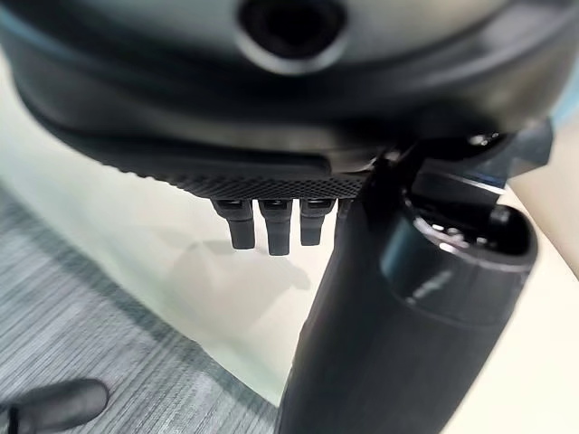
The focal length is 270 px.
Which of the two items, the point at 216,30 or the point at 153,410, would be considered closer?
the point at 216,30

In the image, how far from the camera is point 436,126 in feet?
0.20

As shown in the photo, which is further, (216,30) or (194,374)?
(194,374)

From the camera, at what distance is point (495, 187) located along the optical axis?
67 mm

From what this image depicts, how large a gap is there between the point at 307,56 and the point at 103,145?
0.166 feet

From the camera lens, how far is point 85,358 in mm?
499

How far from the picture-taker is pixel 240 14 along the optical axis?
4.3 centimetres

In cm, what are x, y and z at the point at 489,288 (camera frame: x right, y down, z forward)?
(4.3, 1.4, 6.3)

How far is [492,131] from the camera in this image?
64mm

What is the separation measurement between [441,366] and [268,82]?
3.31 inches

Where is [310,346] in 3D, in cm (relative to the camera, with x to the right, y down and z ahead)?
(0.3, 4.2, 9.7)

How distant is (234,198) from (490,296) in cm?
8.1

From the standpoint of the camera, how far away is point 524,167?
0.07 m

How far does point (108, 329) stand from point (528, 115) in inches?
26.15

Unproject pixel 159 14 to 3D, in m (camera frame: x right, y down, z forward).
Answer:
(-0.023, -0.034, 0.043)

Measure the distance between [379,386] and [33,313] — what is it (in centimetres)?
64.4

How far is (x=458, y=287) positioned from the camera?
0.07 m

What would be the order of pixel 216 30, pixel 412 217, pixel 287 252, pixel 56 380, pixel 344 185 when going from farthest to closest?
pixel 56 380 > pixel 287 252 > pixel 344 185 > pixel 412 217 > pixel 216 30

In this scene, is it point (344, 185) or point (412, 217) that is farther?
point (344, 185)

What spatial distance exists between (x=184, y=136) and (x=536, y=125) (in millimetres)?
82

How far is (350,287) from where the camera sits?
0.266ft

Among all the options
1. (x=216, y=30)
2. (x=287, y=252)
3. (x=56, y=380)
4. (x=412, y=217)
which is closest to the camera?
(x=216, y=30)

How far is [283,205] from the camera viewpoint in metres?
0.12
